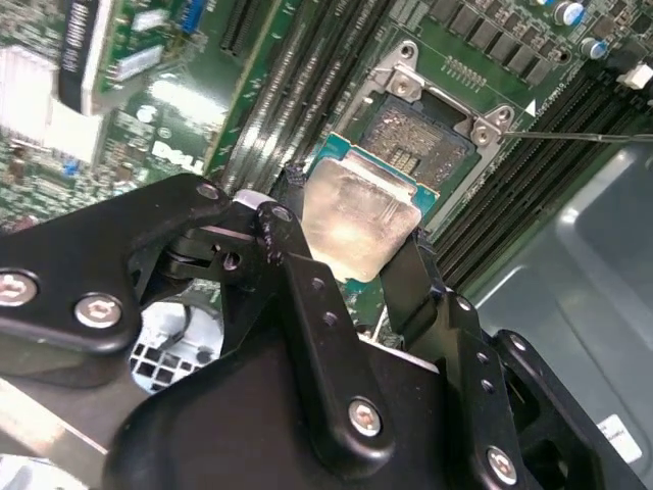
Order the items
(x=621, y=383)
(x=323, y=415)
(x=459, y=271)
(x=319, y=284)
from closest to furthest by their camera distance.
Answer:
1. (x=323, y=415)
2. (x=319, y=284)
3. (x=621, y=383)
4. (x=459, y=271)

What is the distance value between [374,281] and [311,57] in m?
0.132

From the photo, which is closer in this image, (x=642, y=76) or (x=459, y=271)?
(x=642, y=76)

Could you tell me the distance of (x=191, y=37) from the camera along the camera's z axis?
0.570 feet

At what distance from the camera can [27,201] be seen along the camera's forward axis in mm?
220

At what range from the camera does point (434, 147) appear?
7.77 inches

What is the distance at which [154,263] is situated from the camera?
92 millimetres

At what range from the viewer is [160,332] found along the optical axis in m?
0.295

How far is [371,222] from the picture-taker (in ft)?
0.469

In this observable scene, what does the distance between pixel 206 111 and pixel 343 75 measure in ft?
0.219

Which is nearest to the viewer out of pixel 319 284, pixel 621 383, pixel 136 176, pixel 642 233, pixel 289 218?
pixel 319 284

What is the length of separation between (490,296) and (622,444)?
0.105 meters

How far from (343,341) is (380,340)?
0.212 meters

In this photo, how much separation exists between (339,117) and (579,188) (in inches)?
5.21

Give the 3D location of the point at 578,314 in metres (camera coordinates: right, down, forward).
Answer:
(0.118, 0.033, 0.186)

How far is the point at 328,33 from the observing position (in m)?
0.171

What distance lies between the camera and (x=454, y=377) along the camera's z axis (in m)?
0.086

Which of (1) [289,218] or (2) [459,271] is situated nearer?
(1) [289,218]

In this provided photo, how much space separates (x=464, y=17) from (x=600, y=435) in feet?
0.512

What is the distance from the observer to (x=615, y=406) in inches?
6.12

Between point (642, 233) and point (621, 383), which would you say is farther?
point (642, 233)

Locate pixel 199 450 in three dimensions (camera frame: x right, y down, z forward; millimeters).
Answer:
(-16, 27, 53)

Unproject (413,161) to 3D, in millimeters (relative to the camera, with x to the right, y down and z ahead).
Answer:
(44, -41, 202)
